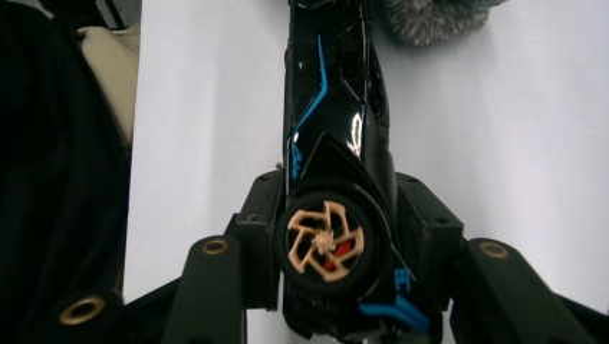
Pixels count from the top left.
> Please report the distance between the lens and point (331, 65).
3.2 inches
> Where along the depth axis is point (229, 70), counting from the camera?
6.1 inches
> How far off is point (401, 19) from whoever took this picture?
5.7 inches
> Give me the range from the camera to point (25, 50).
9.5 inches
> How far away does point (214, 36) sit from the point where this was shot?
6.3 inches
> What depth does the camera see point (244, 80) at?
6.0 inches
